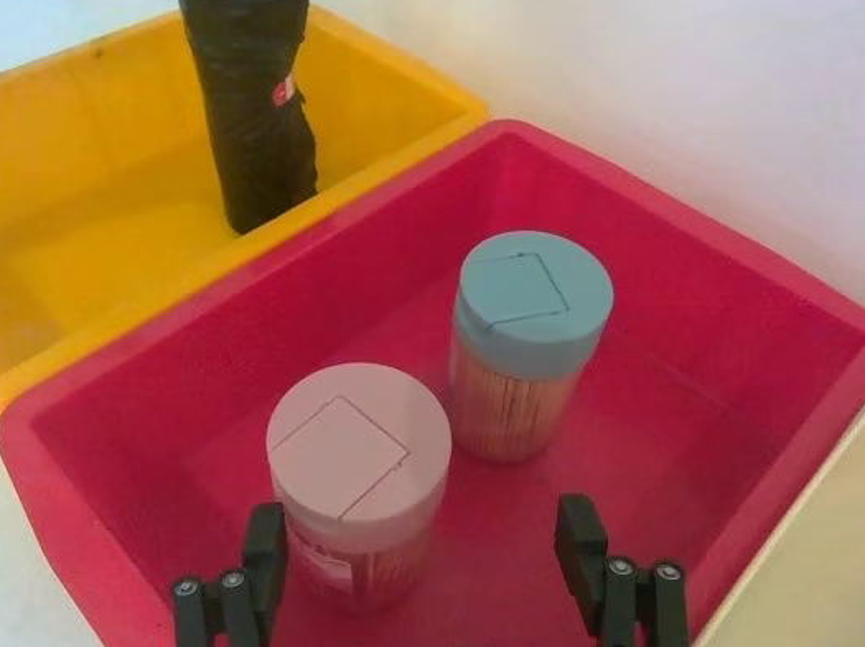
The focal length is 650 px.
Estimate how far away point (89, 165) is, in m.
0.335
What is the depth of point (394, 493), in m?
0.166
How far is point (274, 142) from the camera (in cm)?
28.2
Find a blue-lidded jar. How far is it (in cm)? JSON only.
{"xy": [529, 308], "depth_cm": 20.3}
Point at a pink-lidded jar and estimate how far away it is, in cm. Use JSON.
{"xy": [356, 466], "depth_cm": 16.8}
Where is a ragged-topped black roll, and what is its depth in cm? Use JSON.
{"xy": [251, 79], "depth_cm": 25.4}
